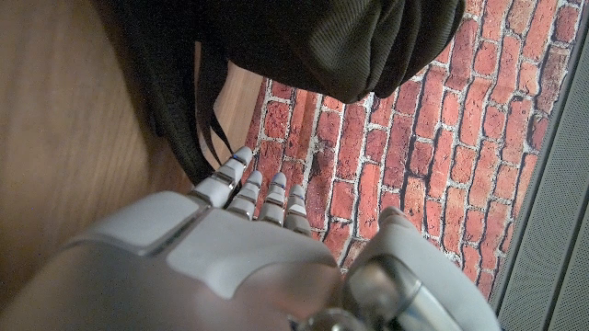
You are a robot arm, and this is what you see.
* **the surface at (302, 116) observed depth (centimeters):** 52.3
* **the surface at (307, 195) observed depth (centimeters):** 51.3
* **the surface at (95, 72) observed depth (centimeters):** 10.1
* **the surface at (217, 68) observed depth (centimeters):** 15.7
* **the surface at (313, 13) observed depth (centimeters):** 9.4
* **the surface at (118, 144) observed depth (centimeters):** 12.8
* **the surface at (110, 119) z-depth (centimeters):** 11.7
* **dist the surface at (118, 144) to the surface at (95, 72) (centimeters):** 4.2
